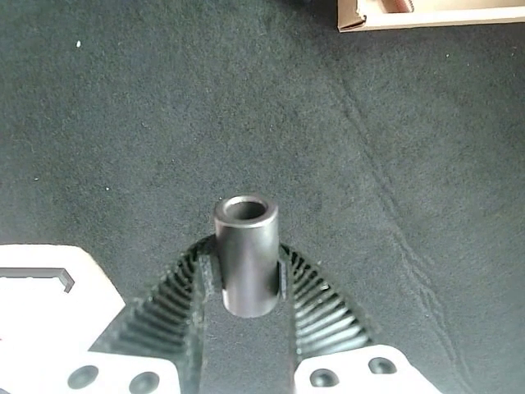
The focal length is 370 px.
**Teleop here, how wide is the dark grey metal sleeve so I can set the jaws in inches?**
Around 0.8 in

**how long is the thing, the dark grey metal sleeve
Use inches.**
Around 1.6 in

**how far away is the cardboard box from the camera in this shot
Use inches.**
Around 9.8 in

